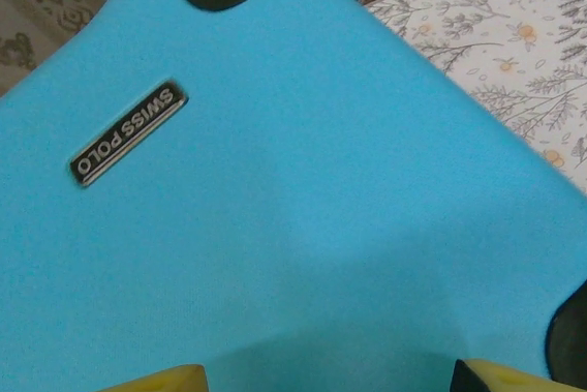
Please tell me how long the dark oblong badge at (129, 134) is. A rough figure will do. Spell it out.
five centimetres

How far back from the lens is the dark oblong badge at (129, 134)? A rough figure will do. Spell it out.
fifteen centimetres

